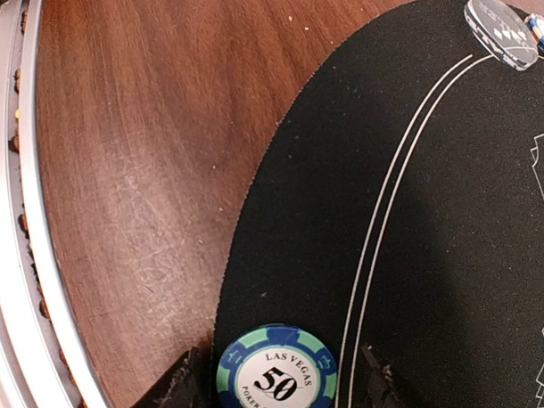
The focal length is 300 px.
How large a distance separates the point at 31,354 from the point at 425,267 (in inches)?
6.55

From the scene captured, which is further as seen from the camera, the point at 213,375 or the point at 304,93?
the point at 304,93

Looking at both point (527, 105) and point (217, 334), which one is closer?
point (217, 334)

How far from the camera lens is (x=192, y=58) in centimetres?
11.9

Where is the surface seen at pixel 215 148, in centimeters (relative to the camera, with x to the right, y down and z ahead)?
(-2.1, -2.1, 11.2)

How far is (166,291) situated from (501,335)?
5.79 inches

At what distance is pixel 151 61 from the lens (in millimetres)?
118

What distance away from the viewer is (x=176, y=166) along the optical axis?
110mm

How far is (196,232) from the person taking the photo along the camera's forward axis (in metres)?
0.106

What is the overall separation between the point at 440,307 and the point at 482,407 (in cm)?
6.3

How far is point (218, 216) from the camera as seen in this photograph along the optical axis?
10.7 centimetres

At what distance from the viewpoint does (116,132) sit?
0.364 feet

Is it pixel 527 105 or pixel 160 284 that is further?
pixel 527 105

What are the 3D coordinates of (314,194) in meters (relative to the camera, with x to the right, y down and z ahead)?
(0.015, -0.003, 0.109)

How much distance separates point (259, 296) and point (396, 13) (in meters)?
0.155

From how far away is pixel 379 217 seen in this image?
10.9cm

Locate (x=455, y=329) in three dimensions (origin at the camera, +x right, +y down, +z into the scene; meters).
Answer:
(0.076, 0.052, 0.102)

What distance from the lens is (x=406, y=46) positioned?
0.127 metres

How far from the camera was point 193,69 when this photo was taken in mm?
118

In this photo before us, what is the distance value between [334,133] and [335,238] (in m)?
0.041

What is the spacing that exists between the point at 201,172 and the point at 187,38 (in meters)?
0.067
